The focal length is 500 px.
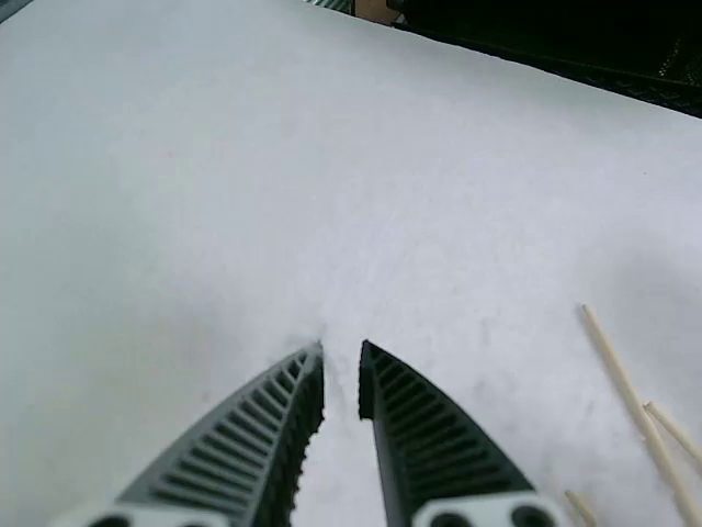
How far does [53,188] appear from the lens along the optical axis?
283 millimetres

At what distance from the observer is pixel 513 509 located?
76mm

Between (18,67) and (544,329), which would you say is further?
(18,67)

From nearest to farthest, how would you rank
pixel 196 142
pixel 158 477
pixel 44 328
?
pixel 158 477 < pixel 44 328 < pixel 196 142

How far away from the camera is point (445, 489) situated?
0.083 meters

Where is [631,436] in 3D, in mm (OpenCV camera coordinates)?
(137, 84, 235)

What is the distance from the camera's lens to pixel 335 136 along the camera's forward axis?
31.7cm

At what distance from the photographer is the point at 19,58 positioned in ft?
1.113

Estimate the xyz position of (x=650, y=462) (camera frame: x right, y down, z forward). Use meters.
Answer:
(0.143, 0.095, 0.229)

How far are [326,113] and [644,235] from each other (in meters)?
0.207

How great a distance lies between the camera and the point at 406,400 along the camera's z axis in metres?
0.107

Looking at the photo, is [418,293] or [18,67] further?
[18,67]

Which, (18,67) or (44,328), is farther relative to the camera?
(18,67)

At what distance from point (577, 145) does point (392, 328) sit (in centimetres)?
18.5

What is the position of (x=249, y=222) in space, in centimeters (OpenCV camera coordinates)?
(-5.0, -1.9, 27.9)

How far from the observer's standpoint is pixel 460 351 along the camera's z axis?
0.819 feet

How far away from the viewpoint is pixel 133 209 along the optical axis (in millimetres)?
279

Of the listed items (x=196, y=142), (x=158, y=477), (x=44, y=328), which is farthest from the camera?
(x=196, y=142)

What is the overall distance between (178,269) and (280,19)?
23.0 centimetres

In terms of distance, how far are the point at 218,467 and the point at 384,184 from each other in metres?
0.232

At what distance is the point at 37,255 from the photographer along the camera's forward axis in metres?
0.262

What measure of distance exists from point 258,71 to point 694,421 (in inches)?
12.85

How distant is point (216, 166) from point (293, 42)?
5.26 inches
